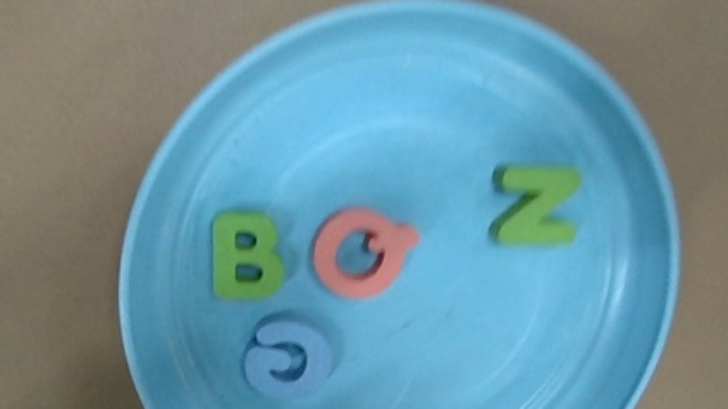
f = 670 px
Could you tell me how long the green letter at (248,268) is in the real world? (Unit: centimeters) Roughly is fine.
around 3 cm
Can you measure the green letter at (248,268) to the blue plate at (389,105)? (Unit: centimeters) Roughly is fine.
8 cm
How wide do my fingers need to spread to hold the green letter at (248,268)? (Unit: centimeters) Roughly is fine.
That'd be about 2 cm.
